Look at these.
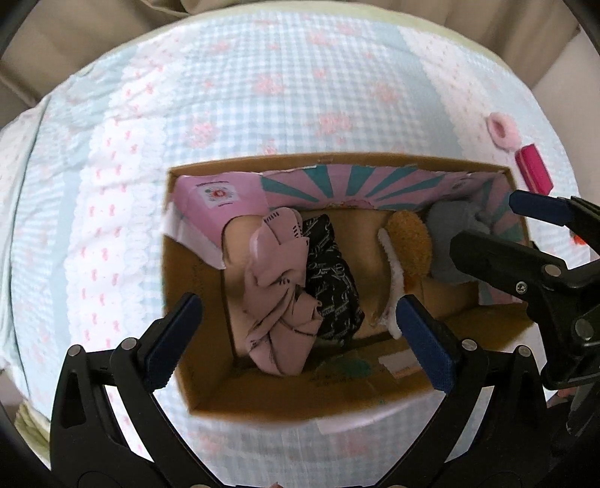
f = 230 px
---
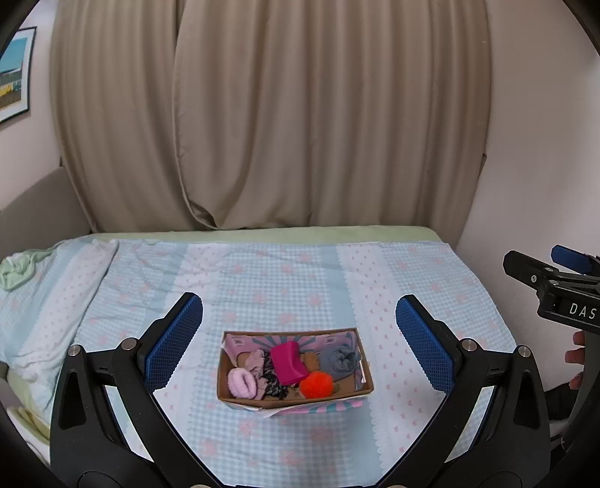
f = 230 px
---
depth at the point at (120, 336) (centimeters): 49.1
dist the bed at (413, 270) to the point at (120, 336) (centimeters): 101.8
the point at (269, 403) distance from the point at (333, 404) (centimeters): 15.1
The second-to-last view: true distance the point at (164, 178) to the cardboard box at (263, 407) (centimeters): 26.4
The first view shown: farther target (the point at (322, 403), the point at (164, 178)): point at (164, 178)
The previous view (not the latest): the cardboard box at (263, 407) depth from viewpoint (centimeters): 12.4
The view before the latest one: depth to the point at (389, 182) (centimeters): 18.2
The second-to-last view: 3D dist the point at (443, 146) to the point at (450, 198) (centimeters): 11.4
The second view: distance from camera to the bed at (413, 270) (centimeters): 76.8
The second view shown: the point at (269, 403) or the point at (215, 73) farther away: point at (215, 73)
